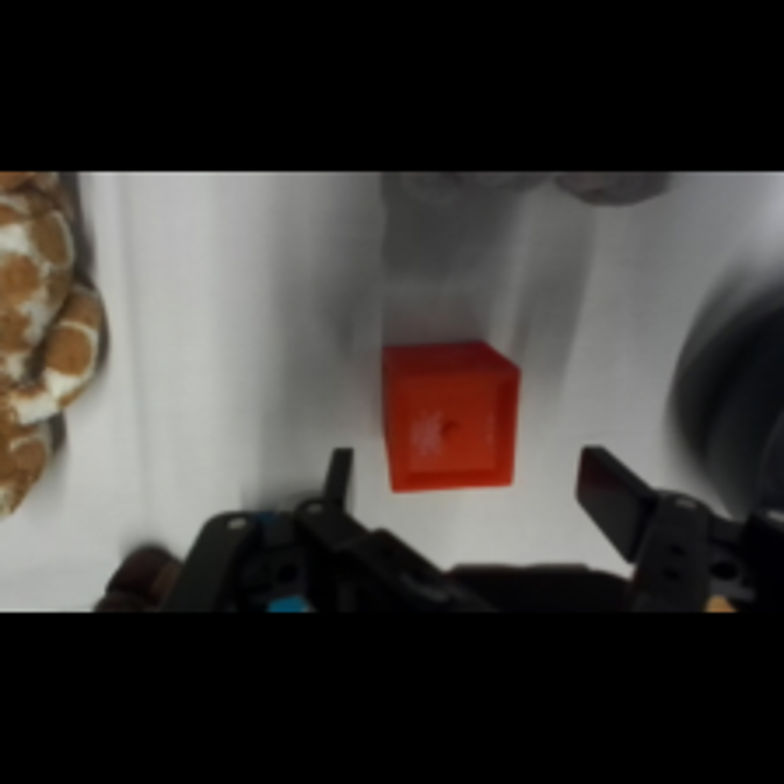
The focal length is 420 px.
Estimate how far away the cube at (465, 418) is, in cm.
17.8
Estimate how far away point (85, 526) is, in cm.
24.3
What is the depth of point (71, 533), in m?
0.244
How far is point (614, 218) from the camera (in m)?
0.204
